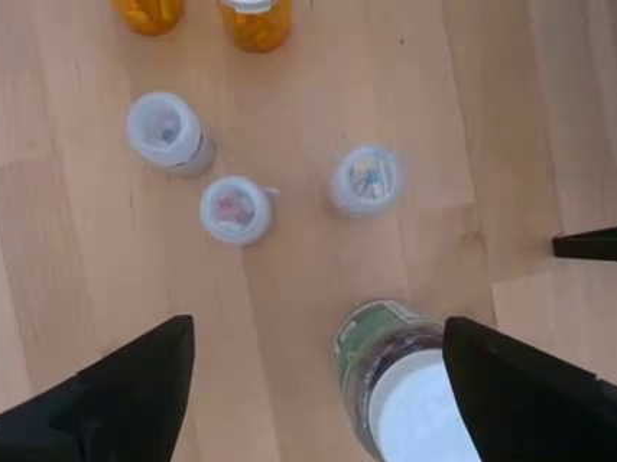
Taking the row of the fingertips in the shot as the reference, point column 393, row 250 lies above it.
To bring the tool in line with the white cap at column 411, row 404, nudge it right.
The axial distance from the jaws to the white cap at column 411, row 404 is 4.0 cm.
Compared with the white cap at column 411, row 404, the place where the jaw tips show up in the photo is higher.
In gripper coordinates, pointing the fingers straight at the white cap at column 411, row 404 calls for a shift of 3.5 cm to the right and 4.9 cm down.
